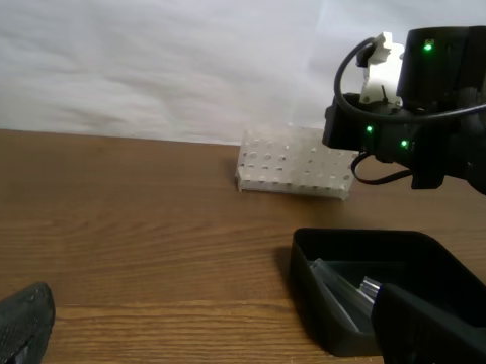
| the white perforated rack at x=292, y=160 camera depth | 48.5 cm. |
